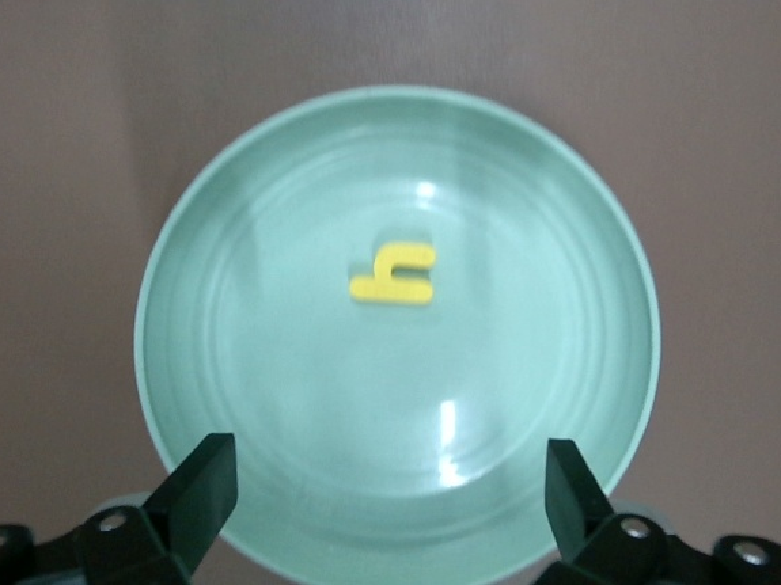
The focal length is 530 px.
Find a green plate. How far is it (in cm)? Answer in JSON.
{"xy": [391, 414], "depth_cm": 22.3}
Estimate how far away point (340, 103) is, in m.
0.189
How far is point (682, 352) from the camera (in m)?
0.232
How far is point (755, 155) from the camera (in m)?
0.223
